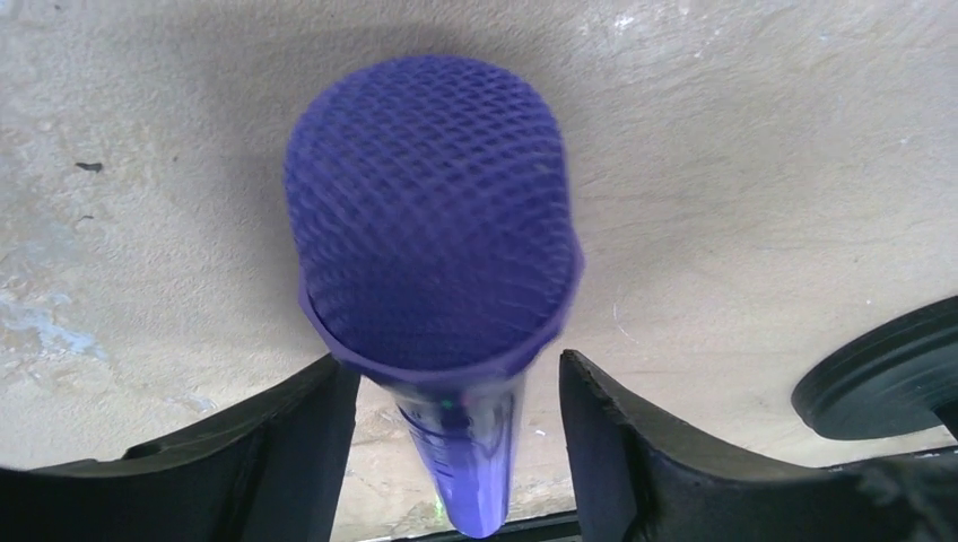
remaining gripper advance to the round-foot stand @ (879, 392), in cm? Along the gripper's pointing direction, the round-foot stand @ (879, 392) lies ahead of the fingertips by 1.5 centimetres.
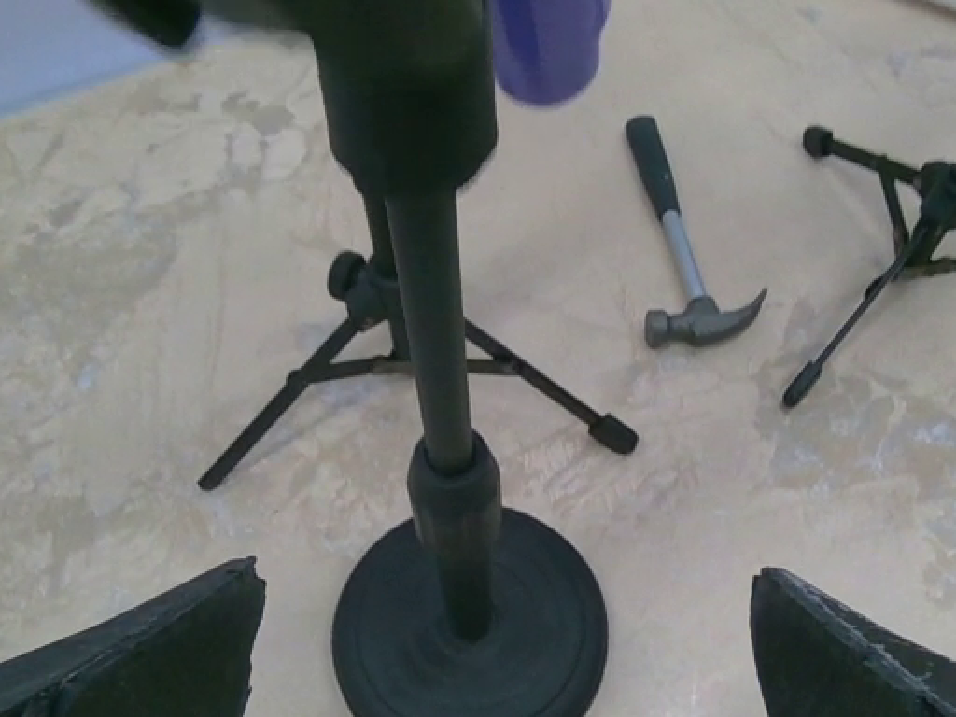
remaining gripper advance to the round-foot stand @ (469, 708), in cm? Along the gripper's pointing direction, the round-foot stand @ (469, 708) lies ahead of the fingertips by 4.8 centimetres.
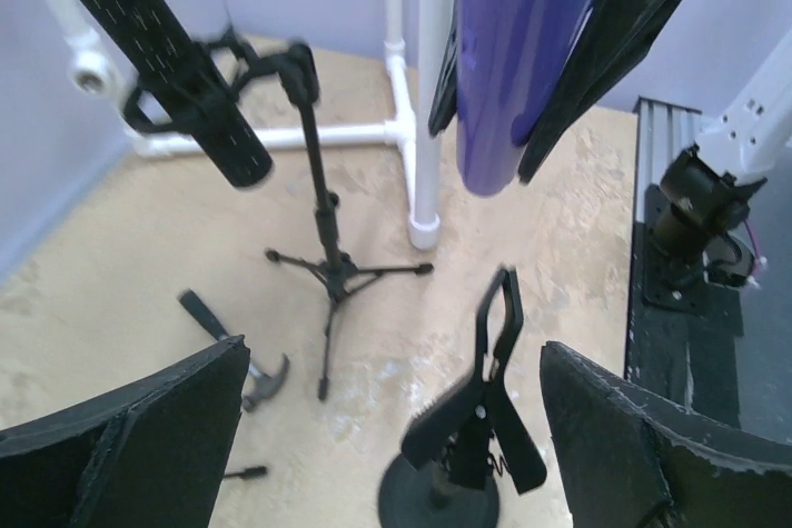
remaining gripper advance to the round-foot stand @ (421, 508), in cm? Along the gripper's pointing direction, the round-foot stand @ (421, 508) lies ahead of the fingertips by 4.2 centimetres.
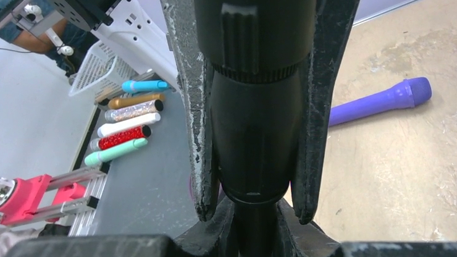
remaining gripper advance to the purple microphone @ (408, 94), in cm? Along the gripper's pointing direction, the purple microphone @ (408, 94) lies ahead of the fingertips by 28.5 centimetres.
